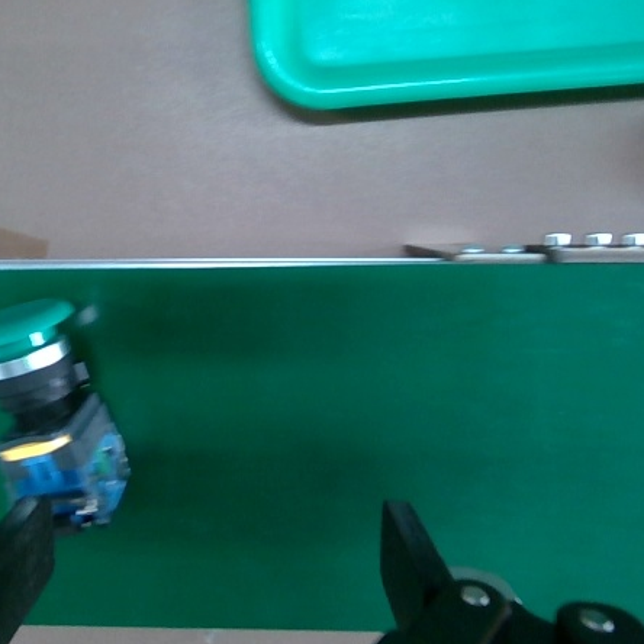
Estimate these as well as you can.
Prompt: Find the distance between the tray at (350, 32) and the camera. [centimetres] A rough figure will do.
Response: It's about 25 centimetres away.

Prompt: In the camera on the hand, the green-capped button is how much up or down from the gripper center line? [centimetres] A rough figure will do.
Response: Around 5 centimetres up, I think.

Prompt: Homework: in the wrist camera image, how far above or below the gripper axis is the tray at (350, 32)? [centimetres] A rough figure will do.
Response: 17 centimetres up relative to the gripper axis.

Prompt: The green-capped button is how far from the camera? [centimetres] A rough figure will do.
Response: The green-capped button sits about 18 centimetres away.

